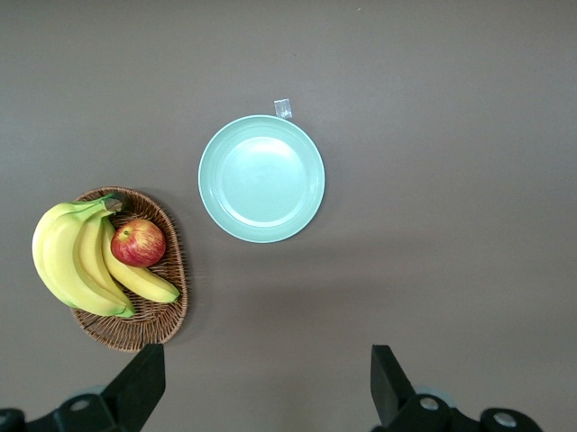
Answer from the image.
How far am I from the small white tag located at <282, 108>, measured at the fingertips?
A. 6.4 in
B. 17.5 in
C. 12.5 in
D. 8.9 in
B

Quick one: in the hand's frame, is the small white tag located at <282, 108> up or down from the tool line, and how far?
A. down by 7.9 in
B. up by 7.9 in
B

